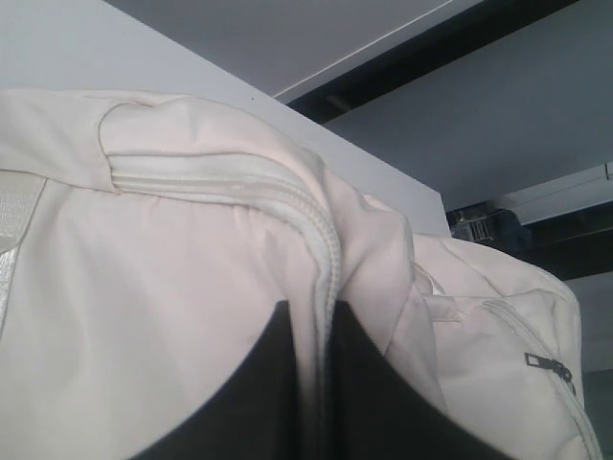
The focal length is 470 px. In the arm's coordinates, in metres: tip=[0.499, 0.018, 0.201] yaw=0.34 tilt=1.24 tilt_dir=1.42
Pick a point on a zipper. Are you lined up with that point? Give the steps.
Zipper: pixel (541, 358)
Going straight down, the gripper lands at: (23, 410)
Offset right in the picture ≈ 0.312 m
Offset up in the picture ≈ 0.079 m
Picture right, in the arm's axes = (cos(yaw), sin(yaw)) = (cos(0.34), sin(0.34)) = (0.943, 0.333)
Picture up, in the arm's axes = (-sin(yaw), cos(yaw)) = (-0.333, 0.943)
Move = offset right * picture right + offset up * picture up = 0.312 * (0.943, 0.333) + 0.079 * (-0.333, 0.943) = (0.268, 0.178) m
Target = tip + move = (0.499, 0.018) + (0.268, 0.178) = (0.767, 0.196) m
Distance to move = sqrt(0.268^2 + 0.178^2) = 0.322 m
Lined up (within 0.02 m)? 0.322 >= 0.02, so no
